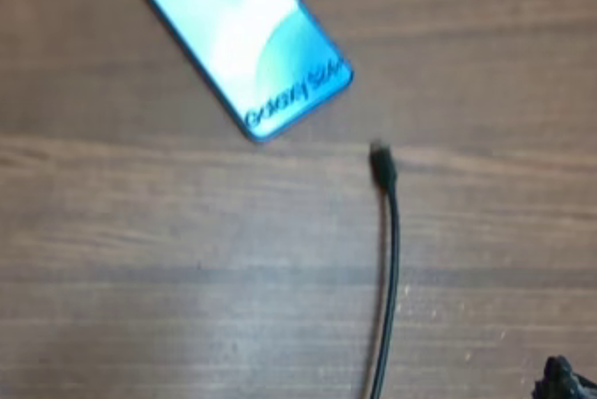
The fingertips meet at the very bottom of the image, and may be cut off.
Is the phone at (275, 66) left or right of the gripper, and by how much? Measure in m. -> right: 0.005 m
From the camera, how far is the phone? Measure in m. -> 0.336 m
